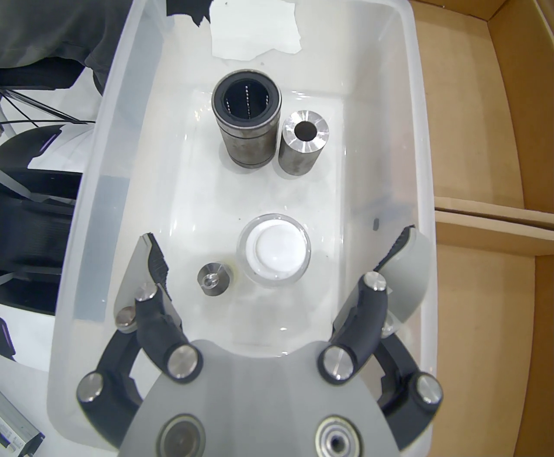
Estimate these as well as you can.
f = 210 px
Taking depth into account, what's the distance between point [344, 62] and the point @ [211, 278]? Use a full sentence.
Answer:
The distance separating point [344, 62] and the point @ [211, 278] is roughly 22.7 cm.
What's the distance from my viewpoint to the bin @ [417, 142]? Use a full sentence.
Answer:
The bin @ [417, 142] has a depth from the camera of 11.8 cm.
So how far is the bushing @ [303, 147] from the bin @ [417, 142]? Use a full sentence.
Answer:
The real-world distance between the bushing @ [303, 147] and the bin @ [417, 142] is approximately 7.8 cm.
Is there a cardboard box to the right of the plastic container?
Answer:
Yes, there is.
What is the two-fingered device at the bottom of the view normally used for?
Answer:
It is a gripper, used for grasping and picking up objects.
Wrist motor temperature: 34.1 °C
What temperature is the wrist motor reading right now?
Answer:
The wrist motor is reading 34.1 °C.
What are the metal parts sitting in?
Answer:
A translucent plastic bin
